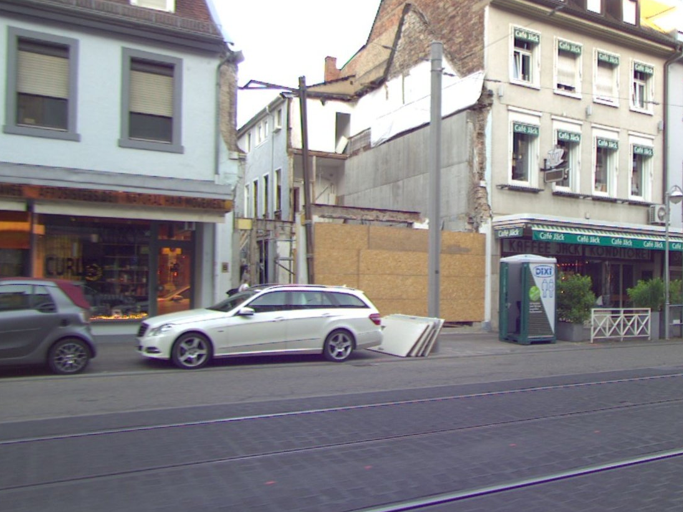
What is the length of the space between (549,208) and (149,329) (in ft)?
47.4

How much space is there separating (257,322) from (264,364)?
2.59 ft

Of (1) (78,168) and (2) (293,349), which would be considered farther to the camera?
(1) (78,168)

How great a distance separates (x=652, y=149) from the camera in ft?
75.5

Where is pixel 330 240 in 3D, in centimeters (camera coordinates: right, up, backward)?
(-27, 42, -1723)

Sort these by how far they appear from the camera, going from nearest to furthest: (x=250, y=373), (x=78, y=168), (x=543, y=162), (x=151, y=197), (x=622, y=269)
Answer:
1. (x=250, y=373)
2. (x=151, y=197)
3. (x=78, y=168)
4. (x=543, y=162)
5. (x=622, y=269)

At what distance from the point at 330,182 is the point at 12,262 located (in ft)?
59.4

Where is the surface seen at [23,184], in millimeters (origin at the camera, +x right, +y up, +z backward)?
(-6112, 1321, -12694)

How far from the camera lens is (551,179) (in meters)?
20.7

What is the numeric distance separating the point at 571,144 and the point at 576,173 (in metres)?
0.98

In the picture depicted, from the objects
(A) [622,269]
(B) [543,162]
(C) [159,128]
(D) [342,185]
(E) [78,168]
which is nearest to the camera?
(E) [78,168]

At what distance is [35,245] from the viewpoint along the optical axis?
15.3 m

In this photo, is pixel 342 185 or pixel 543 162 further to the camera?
pixel 342 185

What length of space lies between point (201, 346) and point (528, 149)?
1376 centimetres

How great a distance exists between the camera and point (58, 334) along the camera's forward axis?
10.8 m

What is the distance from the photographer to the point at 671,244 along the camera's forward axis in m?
20.9

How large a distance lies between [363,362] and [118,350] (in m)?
5.04

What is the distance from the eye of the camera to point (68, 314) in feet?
34.9

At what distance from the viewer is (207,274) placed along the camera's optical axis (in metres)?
15.9

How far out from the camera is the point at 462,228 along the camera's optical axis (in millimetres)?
19265

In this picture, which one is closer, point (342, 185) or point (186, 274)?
point (186, 274)

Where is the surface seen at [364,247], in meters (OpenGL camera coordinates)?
(0.71, 0.22, -17.64)

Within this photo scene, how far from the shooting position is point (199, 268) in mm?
15787
